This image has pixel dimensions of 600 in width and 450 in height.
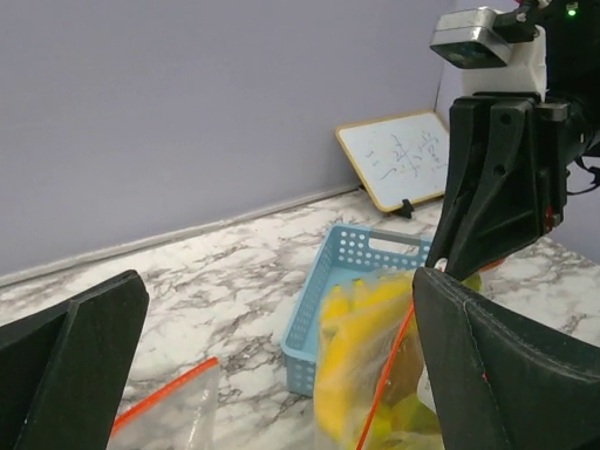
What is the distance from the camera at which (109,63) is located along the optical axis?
2.211 ft

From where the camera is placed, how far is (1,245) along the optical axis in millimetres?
717

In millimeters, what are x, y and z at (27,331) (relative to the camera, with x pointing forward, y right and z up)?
(91, -55, -21)

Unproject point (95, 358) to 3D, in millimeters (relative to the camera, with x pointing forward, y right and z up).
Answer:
(111, -50, -32)

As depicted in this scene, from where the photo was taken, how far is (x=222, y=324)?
662 millimetres

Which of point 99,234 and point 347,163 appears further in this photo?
point 347,163

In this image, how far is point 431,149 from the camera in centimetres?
103.3

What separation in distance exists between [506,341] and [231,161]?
0.81 metres

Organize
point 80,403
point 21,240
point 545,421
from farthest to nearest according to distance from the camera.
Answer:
1. point 21,240
2. point 80,403
3. point 545,421

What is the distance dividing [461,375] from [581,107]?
298 millimetres

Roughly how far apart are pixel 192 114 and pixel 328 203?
0.34 meters

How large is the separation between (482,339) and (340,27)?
85.5 centimetres

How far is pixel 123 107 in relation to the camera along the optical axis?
715 mm

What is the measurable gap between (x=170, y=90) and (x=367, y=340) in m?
0.58

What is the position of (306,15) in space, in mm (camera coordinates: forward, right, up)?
(806, 11, 369)

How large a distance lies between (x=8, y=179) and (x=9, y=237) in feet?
0.32

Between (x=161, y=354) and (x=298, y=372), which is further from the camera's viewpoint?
(x=161, y=354)

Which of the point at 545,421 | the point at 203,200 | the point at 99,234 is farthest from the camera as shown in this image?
the point at 203,200

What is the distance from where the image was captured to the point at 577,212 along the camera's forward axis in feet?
2.85

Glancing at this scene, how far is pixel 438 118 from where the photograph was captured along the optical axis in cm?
109.2

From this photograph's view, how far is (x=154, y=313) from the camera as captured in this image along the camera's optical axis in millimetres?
676

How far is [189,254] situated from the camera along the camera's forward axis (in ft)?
2.63

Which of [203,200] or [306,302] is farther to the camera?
[203,200]
